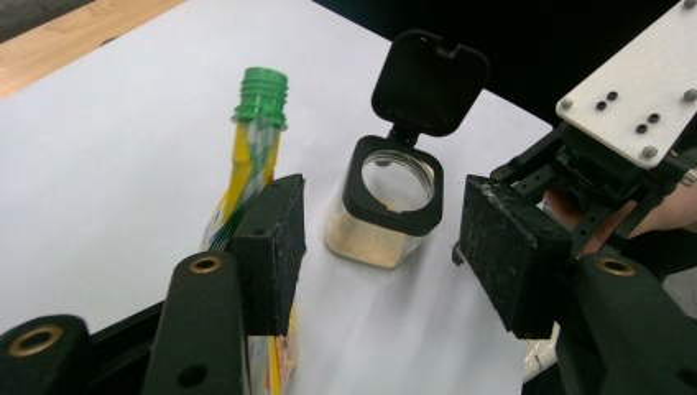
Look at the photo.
How wide is the lid at (434, 74), so I know how far to open the claw? Use a full sentence. Answer: The lid at (434, 74) has a width of 7.1 cm.
Estimate the camera's range to the lid at (434, 74). Use a full sentence. Answer: Along the camera's viewing axis, the lid at (434, 74) is 25.5 cm out.
